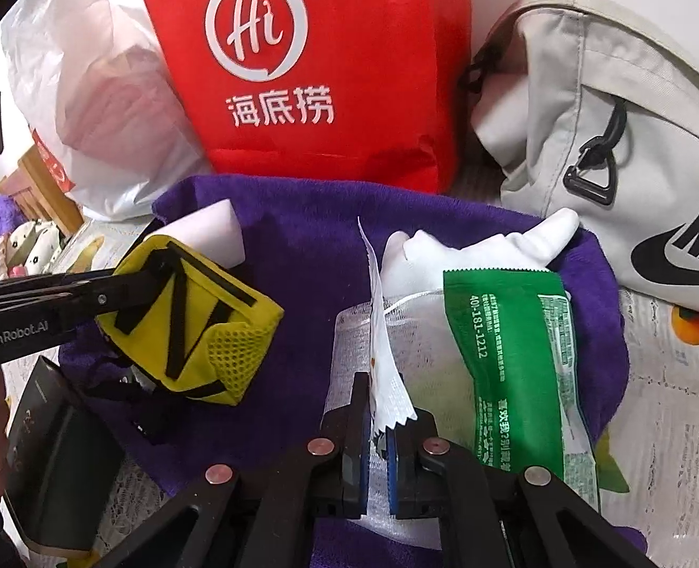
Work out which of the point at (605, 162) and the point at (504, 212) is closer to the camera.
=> The point at (605, 162).
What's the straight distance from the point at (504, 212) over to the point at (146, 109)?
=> 12.9 inches.
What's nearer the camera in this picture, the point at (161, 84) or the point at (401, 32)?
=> The point at (401, 32).
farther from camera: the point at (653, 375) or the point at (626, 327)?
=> The point at (626, 327).
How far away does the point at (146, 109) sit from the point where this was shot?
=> 9.5 inches.
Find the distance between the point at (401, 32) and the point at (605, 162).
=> 5.2 inches.
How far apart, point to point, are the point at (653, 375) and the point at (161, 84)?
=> 19.4 inches.
